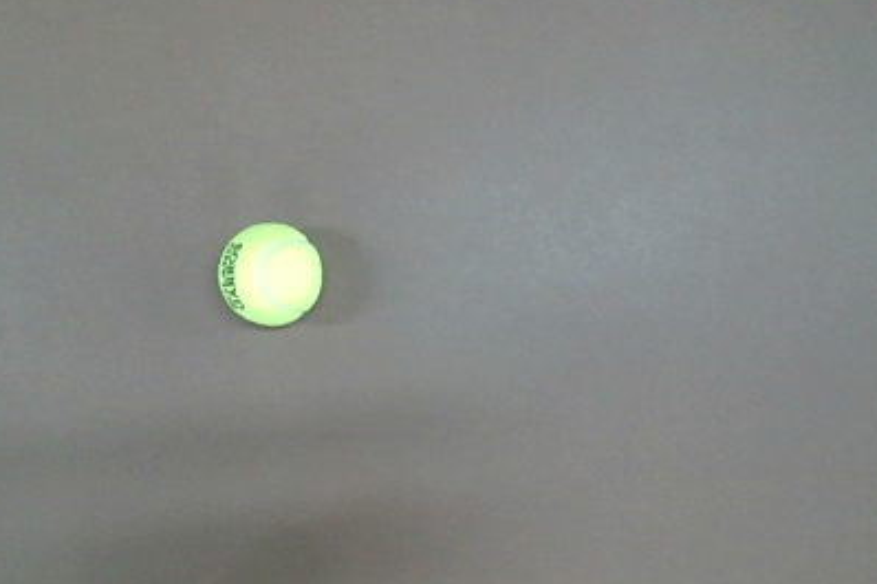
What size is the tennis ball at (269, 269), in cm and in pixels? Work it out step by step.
Physical size ≈ 6.6 cm
Opposite edges: (269, 223), (269, 327)
Size in pixels = 327 - 223 = 104 px
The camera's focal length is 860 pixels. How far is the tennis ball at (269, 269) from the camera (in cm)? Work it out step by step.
Distance from the camera = focal length × physical size / size in pixels = 860 × 6.6 / 104 = 54.6 cm
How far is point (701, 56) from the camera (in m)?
0.588
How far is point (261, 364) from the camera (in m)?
0.596
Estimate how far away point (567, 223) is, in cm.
59.3
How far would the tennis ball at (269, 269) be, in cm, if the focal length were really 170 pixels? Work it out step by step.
Distance from the camera = focal length × physical size / size in pixels = 170 × 6.6 / 104 = 10.8 cm
